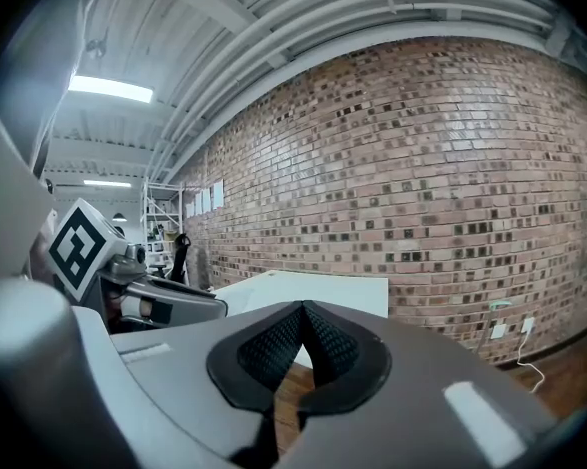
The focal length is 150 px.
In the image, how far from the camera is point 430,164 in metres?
0.535

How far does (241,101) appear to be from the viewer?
1.284 m

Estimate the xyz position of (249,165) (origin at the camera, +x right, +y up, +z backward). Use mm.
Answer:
(-397, 608, -1243)

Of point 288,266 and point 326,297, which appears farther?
point 288,266

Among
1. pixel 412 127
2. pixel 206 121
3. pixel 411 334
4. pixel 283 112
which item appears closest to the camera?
pixel 411 334

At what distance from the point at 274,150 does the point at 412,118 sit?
95.7 cm

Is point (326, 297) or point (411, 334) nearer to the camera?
point (411, 334)

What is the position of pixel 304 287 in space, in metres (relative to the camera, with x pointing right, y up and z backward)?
(0.055, -0.273, -0.754)

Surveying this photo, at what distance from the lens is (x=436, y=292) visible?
55.8 cm

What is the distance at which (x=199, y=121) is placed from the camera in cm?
156.9

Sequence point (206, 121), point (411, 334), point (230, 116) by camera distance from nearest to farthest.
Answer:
point (411, 334)
point (230, 116)
point (206, 121)

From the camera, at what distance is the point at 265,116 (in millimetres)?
1115

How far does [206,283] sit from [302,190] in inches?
70.77

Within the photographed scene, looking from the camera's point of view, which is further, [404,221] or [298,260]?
[298,260]

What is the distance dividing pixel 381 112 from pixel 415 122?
0.203 meters

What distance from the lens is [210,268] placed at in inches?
68.71

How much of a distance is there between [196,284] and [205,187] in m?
1.458

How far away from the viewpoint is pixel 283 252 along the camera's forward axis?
42.54 inches

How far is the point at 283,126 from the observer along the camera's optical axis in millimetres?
1015

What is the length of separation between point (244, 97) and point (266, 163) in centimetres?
98.7

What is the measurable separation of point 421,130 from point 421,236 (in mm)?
566

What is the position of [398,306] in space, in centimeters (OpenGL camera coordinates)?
(56.1, -40.0, -67.1)

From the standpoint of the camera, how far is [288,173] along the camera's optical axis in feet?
3.324
